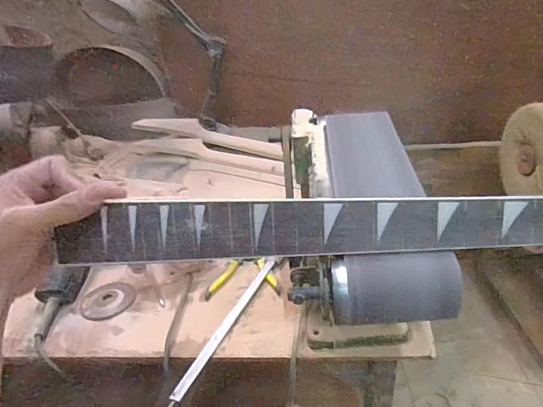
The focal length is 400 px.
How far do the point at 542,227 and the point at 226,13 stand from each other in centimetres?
99.6

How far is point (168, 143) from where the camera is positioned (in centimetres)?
126.7

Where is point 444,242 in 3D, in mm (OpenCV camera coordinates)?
(157, 35, 346)

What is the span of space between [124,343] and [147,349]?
0.046 meters

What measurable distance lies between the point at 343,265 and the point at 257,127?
38.90 inches

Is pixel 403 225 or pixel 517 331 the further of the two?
pixel 517 331

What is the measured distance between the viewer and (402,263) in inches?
13.57

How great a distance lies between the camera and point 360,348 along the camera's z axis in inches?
22.60

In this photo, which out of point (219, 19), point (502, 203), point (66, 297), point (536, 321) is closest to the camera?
point (502, 203)

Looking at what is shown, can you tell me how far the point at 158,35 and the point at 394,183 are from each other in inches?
37.10

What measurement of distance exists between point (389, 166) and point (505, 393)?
111.3cm

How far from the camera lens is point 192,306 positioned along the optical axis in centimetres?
70.4

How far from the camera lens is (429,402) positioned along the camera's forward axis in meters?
1.152

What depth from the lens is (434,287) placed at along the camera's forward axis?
335mm

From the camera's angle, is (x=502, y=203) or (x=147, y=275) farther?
(x=147, y=275)

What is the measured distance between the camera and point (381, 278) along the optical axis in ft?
1.125

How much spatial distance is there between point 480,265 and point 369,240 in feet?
4.411

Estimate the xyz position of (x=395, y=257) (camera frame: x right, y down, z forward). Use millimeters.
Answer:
(113, 49, 349)

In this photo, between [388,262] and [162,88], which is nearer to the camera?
[388,262]

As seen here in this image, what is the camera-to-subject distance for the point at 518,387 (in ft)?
3.798

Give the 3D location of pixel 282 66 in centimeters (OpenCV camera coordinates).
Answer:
(4.1, -38.0, 120.2)

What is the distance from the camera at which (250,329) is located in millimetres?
648

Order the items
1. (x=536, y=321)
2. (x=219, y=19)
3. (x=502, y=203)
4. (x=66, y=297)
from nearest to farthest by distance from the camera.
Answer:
(x=502, y=203) < (x=66, y=297) < (x=219, y=19) < (x=536, y=321)
